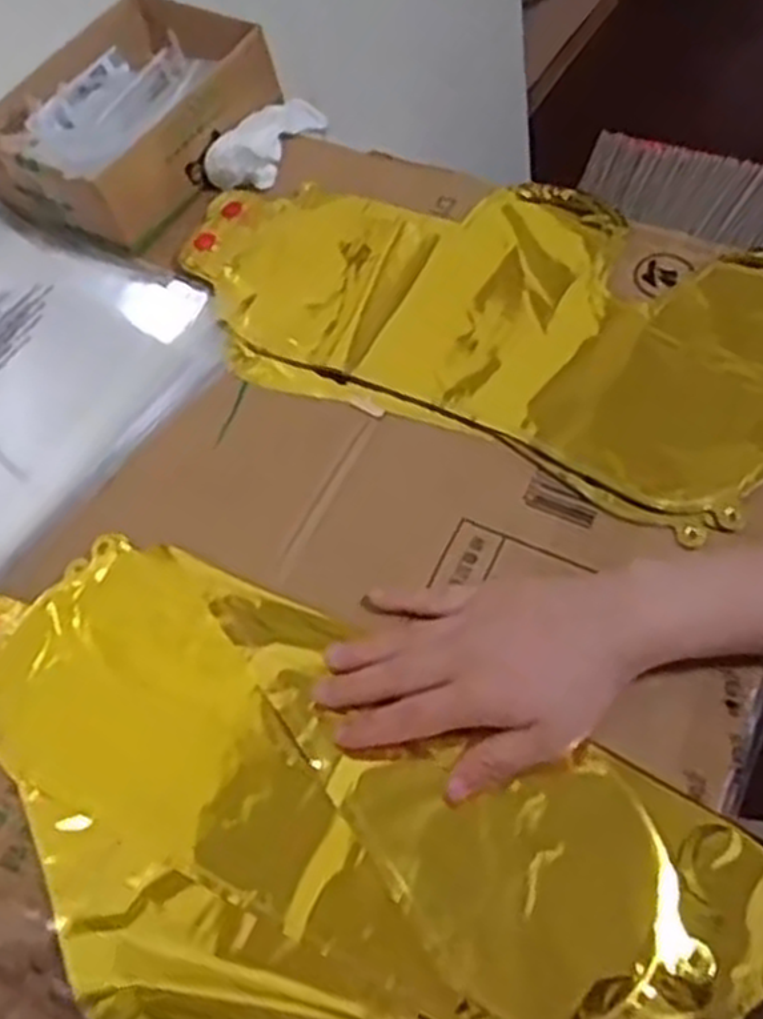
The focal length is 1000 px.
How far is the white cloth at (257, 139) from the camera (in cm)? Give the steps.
Opposite edges: (304, 100), (218, 189)
Physical size ≈ 9.0 cm
Size in the image = sqrt((304 - 218)^2 + (189 - 100)^2) = 124 px
Depth = focal length * physical size / size in the image = 1000 * 9.0 / 124 = 72.6 cm
